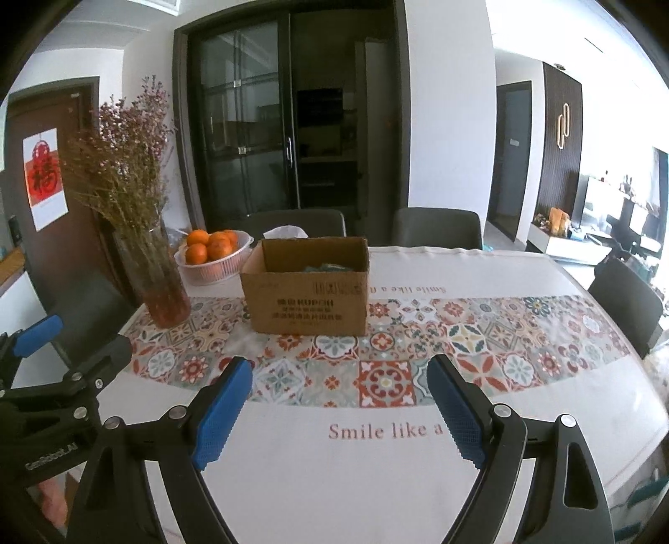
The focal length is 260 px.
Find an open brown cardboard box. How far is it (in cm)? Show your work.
Location: (307, 288)
Edge pixels: (241, 283), (368, 286)
Apparent size = √((368 − 241)² + (286 − 283)²) = 127 px
Physical size ≈ 22.8 cm
Depth = focal length × physical size ÷ apparent size = 260 × 22.8 ÷ 127 = 46.7 cm
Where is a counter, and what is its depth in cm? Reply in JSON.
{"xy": [523, 268], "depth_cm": 71.8}
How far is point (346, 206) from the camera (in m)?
1.93
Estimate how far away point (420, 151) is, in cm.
135.8
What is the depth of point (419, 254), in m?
0.80
